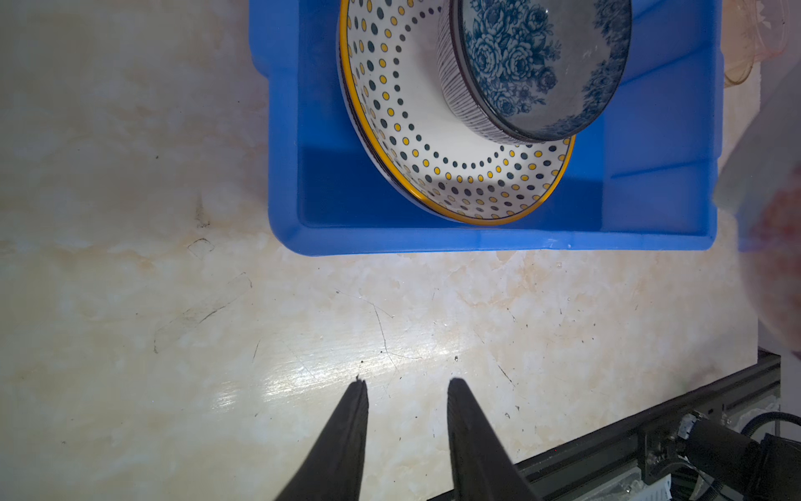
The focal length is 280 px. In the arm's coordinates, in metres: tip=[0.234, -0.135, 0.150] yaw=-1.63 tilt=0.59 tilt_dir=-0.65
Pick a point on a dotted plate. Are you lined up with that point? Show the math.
Dotted plate: pixel (479, 181)
Going straight down, the gripper lands at: (339, 310)
Offset right in the image ≈ 0.108 m
Offset up in the image ≈ 0.098 m
Image right, in the arm's axes = (cos(yaw), sin(yaw)) = (cos(-1.63), sin(-1.63)) = (-0.059, -0.998)
Image up, in the arm's axes = (-sin(yaw), cos(yaw)) = (0.998, -0.059)
Move = offset right * image right + offset up * image up = 0.108 * (-0.059, -0.998) + 0.098 * (0.998, -0.059) = (0.091, -0.114) m
Target = tip + move = (0.234, -0.135) + (0.091, -0.114) = (0.325, -0.249) m
Distance to move = sqrt(0.091^2 + (-0.114)^2) = 0.146 m
Lined up (within 0.02 m)? 0.146 >= 0.02, so no
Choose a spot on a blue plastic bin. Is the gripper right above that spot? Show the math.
Blue plastic bin: pixel (632, 195)
Going straight down, the gripper lands at: (339, 310)
Offset right in the image ≈ 0.308 m
Offset up in the image ≈ 0.097 m
Image right, in the arm's axes = (cos(yaw), sin(yaw)) = (cos(-1.63), sin(-1.63)) = (-0.059, -0.998)
Image up, in the arm's axes = (-sin(yaw), cos(yaw)) = (0.998, -0.059)
Move = offset right * image right + offset up * image up = 0.308 * (-0.059, -0.998) + 0.097 * (0.998, -0.059) = (0.079, -0.313) m
Target = tip + move = (0.234, -0.135) + (0.079, -0.313) = (0.313, -0.448) m
Distance to move = sqrt(0.079^2 + (-0.313)^2) = 0.323 m
Lined up (within 0.02 m)? 0.323 >= 0.02, so no
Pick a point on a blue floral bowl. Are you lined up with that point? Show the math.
Blue floral bowl: pixel (530, 58)
Going straight down, the gripper lands at: (339, 310)
Offset right in the image ≈ 0.125 m
Offset up in the image ≈ 0.175 m
Image right, in the arm's axes = (cos(yaw), sin(yaw)) = (cos(-1.63), sin(-1.63)) = (-0.059, -0.998)
Image up, in the arm's axes = (-sin(yaw), cos(yaw)) = (0.998, -0.059)
Move = offset right * image right + offset up * image up = 0.125 * (-0.059, -0.998) + 0.175 * (0.998, -0.059) = (0.167, -0.135) m
Target = tip + move = (0.234, -0.135) + (0.167, -0.135) = (0.401, -0.270) m
Distance to move = sqrt(0.167^2 + (-0.135)^2) = 0.215 m
Lined up (within 0.02 m)? 0.215 >= 0.02, so no
